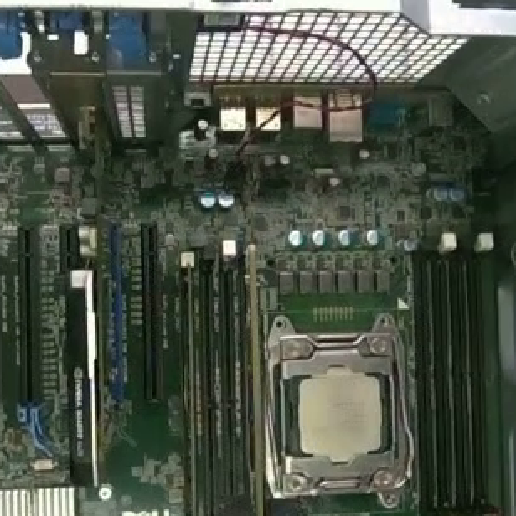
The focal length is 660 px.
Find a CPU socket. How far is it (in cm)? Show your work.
Location: (340, 439)
Edge pixels: (340, 334), (340, 493)
Size in the image = 493 − 334 = 159 px
Actual size ≈ 8.2 cm
Distance = focal length × actual size / size in the image = 660 × 8.2 / 159 = 34.0 cm
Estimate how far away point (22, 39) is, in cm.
22.5
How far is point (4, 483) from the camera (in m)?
0.332
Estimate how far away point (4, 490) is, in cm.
33.1
